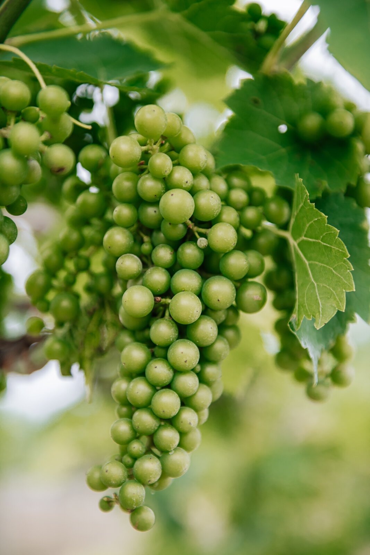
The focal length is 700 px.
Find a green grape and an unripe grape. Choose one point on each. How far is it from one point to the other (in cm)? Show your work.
Green grape: pixel (218, 292), depth ≈ 25.0 cm
Unripe grape: pixel (24, 138), depth ≈ 23.1 cm
Offset across the image ≈ 8.2 cm
Depth offset = 25.0 - 23.1 = 1.9 cm
Straight-line distance = √(offset across the image² + depth offset²) = √(8.2² + 1.9²) = 8.4 cm
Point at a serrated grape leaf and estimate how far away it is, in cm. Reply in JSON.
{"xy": [317, 262], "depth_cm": 26.0}
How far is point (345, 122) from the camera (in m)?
0.28
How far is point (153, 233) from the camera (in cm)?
26.8
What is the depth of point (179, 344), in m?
0.24
